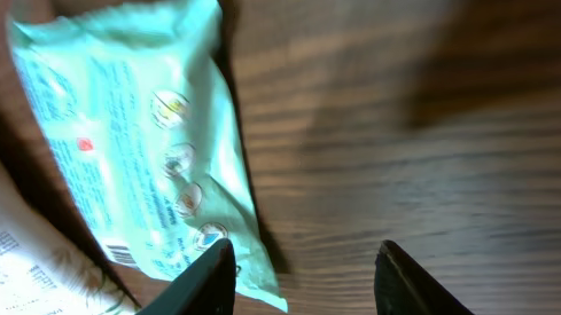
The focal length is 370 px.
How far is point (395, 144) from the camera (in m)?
0.117
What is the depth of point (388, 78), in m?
0.108
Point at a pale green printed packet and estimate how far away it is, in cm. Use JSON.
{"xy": [124, 81], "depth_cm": 10.8}
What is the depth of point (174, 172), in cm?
12.0
